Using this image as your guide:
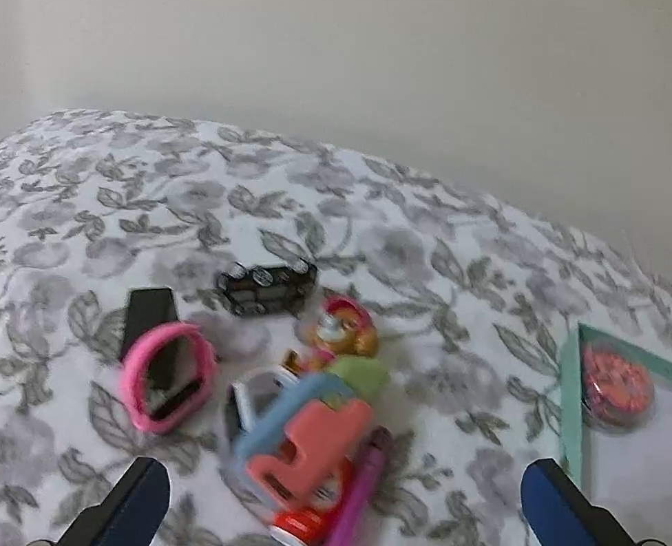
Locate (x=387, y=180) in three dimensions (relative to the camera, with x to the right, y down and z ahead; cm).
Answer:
(5.8, -10.7, 47.4)

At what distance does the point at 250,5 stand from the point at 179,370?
49.8 centimetres

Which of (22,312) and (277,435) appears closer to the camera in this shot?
(277,435)

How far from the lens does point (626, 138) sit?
1.306 ft

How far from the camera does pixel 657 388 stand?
0.275m

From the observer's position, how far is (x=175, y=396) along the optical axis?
0.729 ft

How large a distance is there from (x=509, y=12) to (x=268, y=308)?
1.371ft

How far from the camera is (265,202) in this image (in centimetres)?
41.2

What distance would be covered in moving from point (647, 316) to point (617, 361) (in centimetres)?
15.3

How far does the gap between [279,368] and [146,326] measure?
0.082 m

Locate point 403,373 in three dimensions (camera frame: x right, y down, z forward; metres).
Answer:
(0.044, 0.065, 0.267)

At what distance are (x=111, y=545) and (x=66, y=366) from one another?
218 millimetres

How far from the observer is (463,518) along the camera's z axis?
0.193 meters

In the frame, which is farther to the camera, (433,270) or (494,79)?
(494,79)

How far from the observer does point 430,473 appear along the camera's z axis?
213 mm

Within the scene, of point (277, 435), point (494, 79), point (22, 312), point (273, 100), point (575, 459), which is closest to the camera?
point (277, 435)

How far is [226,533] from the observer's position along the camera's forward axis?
0.573 ft

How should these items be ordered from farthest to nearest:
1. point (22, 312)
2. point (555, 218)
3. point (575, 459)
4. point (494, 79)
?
point (555, 218)
point (494, 79)
point (22, 312)
point (575, 459)

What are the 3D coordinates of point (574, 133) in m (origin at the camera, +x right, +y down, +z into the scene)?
(0.277, -0.175, 0.425)

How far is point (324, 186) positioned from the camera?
1.469ft

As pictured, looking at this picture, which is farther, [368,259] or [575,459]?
[368,259]

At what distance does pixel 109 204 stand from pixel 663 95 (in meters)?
0.625

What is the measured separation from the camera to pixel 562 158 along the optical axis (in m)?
0.445
